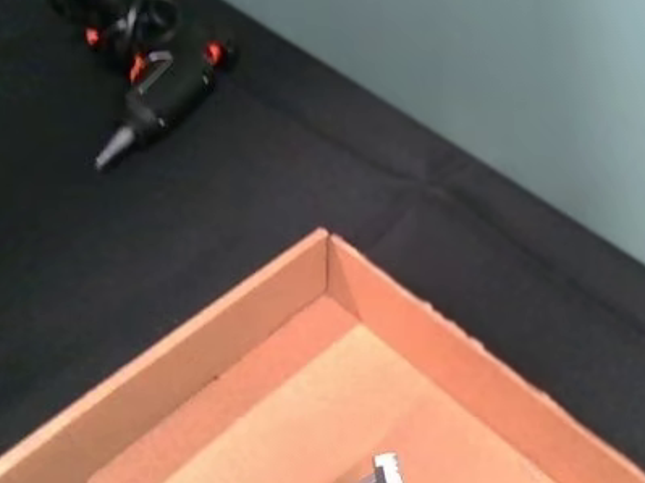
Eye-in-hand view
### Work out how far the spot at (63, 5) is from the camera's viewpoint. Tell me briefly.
Estimated at 393 mm.

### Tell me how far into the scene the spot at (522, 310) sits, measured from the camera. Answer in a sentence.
The camera is 299 mm from the spot at (522, 310).

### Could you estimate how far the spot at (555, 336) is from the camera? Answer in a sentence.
It's roughly 291 mm from the lens.

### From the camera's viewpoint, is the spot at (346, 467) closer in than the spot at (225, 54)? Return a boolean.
True

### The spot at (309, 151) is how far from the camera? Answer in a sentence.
The camera is 365 mm from the spot at (309, 151).

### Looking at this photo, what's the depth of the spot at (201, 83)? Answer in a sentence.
Its depth is about 379 mm.

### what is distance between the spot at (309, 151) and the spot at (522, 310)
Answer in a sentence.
It's about 148 mm.

